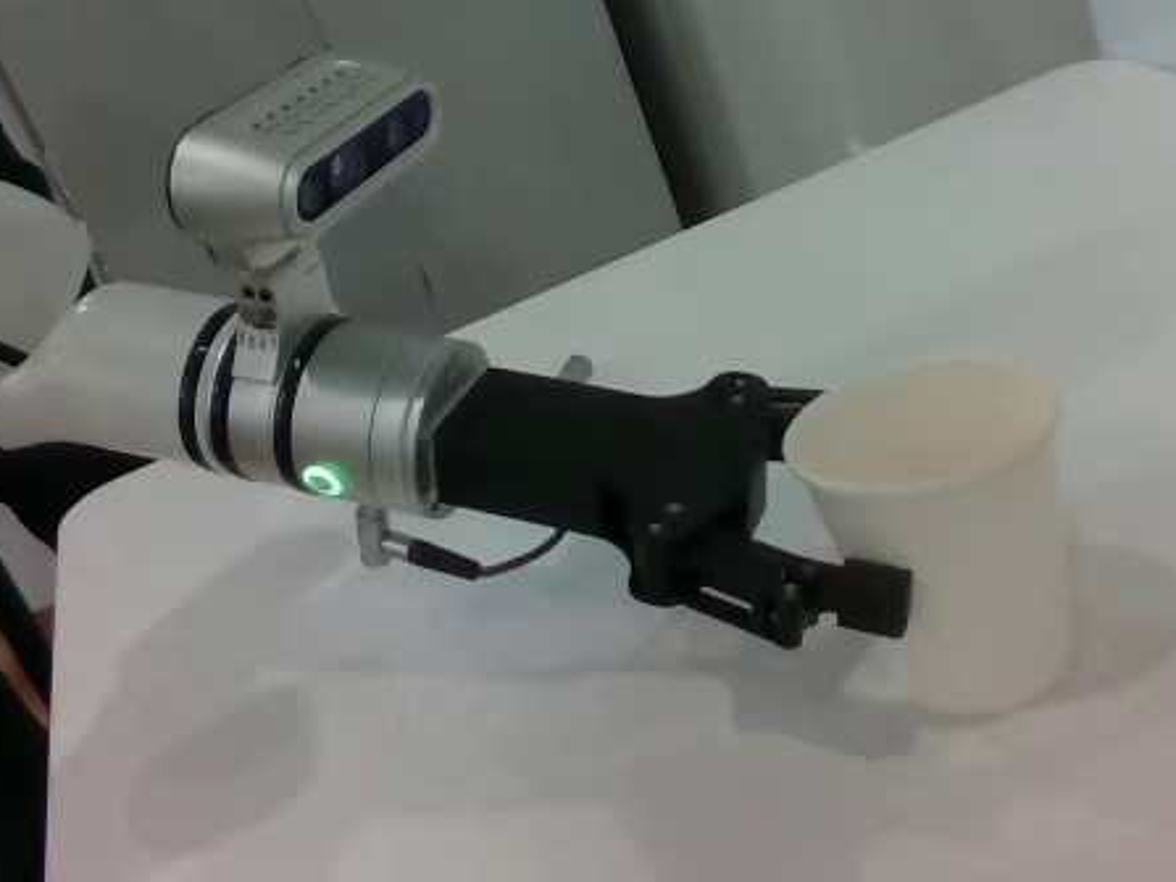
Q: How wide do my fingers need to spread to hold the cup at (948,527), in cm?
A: Around 6.4 centimeters, I'd say.
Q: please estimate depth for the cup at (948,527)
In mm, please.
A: It's roughly 414 millimeters from the lens.
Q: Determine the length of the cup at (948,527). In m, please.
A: I'd guess 0.098 meters.
